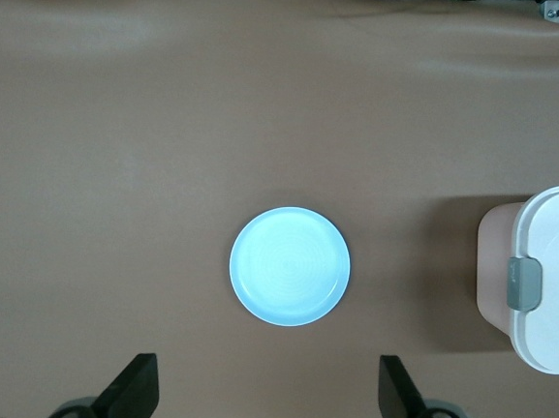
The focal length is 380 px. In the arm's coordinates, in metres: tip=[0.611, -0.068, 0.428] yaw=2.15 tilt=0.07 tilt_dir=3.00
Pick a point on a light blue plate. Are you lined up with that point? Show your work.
Light blue plate: pixel (290, 264)
Spot straight below the gripper: (274, 263)
Gap right in the picture ≈ 0.025 m
Gap up in the picture ≈ -0.002 m
Picture right, in the arm's axes = (cos(yaw), sin(yaw)) = (cos(2.15), sin(2.15)) = (-0.547, 0.837)
Picture up, in the arm's axes = (-sin(yaw), cos(yaw)) = (-0.837, -0.547)
Move = gap right × picture right + gap up × picture up = 0.025 × (-0.547, 0.837) + (-0.002) × (-0.837, -0.547) = (-0.012, 0.022) m
Goal = tip + move = (0.611, -0.068) + (-0.012, 0.022) = (0.599, -0.046) m
Distance to move = √((-0.012)² + 0.022²) = 0.025 m
Lined up (within 0.02 m)? 0.025 ≥ 0.02, so no
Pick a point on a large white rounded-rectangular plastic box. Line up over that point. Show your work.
Large white rounded-rectangular plastic box: pixel (537, 278)
Spot straight below the gripper: (274, 263)
Gap right in the picture ≈ 0.318 m
Gap up in the picture ≈ -0.006 m
Picture right, in the arm's axes = (cos(yaw), sin(yaw)) = (cos(2.15), sin(2.15)) = (-0.547, 0.837)
Picture up, in the arm's axes = (-sin(yaw), cos(yaw)) = (-0.837, -0.547)
Move = gap right × picture right + gap up × picture up = 0.318 × (-0.547, 0.837) + (-0.006) × (-0.837, -0.547) = (-0.169, 0.269) m
Goal = tip + move = (0.611, -0.068) + (-0.169, 0.269) = (0.442, 0.201) m
Distance to move = √((-0.169)² + 0.269²) = 0.318 m
Lined up already (within 0.02 m)? 0.318 ≥ 0.02, so no
